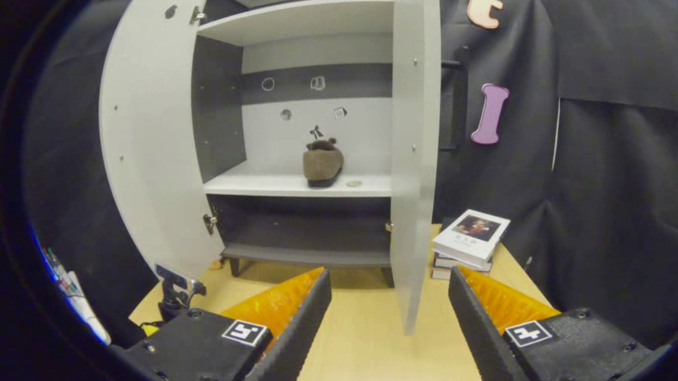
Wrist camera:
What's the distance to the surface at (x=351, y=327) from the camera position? 0.496 m
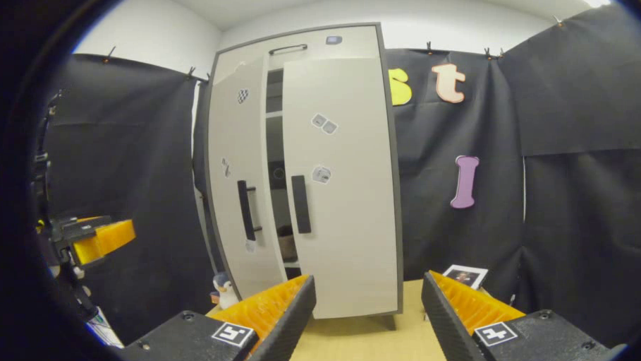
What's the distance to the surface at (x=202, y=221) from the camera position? 1.173 m
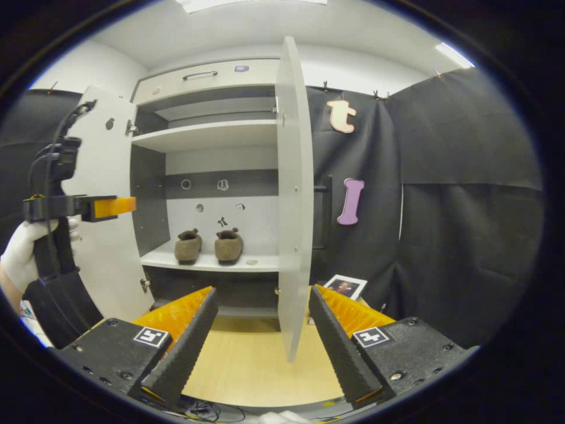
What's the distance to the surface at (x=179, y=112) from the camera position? 0.562 m
